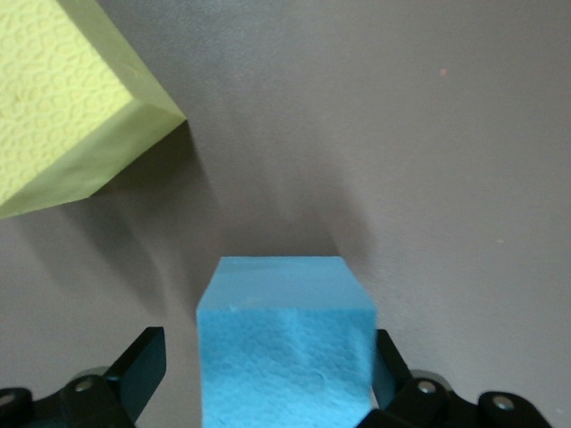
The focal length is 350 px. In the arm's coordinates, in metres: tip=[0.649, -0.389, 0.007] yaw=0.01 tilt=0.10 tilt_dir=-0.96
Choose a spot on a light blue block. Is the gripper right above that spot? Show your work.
Light blue block: at (285, 349)
Going straight down, the gripper lands at: (266, 348)
Error right in the image ~ 0.007 m
Error up in the image ~ 0.028 m
Image right, in the arm's axes = (cos(yaw), sin(yaw)) = (cos(0.01), sin(0.01)) = (1.000, 0.010)
Image up, in the arm's axes = (-sin(yaw), cos(yaw)) = (-0.010, 1.000)
Move = error right * image right + error up * image up = 0.007 * (1.000, 0.010) + 0.028 * (-0.010, 1.000) = (0.007, 0.028) m
New position = tip + move = (0.649, -0.389) + (0.007, 0.028) = (0.656, -0.361) m
Length of the move = sqrt(0.007**2 + 0.028**2) = 0.029 m
Lined up (within 0.02 m)? 0.029 >= 0.02, so no
